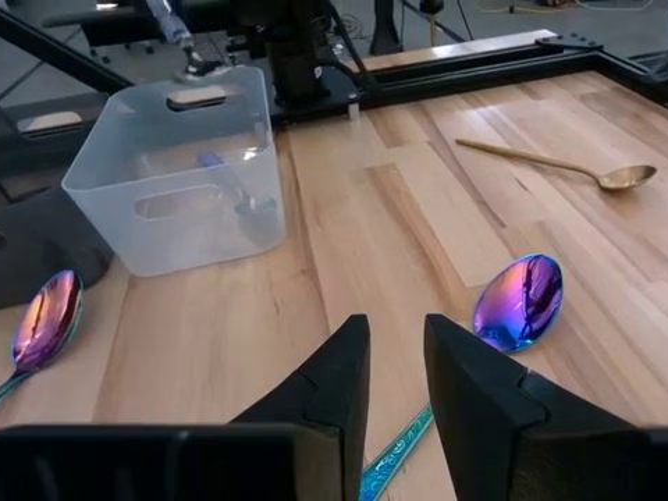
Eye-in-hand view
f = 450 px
Q: If the gold spoon at pixel <621, 180> and the iridescent spoon at pixel <46, 331> exchange spots in this image, where does the gold spoon at pixel <621, 180> sit relative to the iridescent spoon at pixel <46, 331>, left or right?
A: Left
Q: If image x increased to the left instead, would the x of the gold spoon at pixel <621, 180> minus the x of the iridescent spoon at pixel <46, 331> be negative or positive?
A: Negative
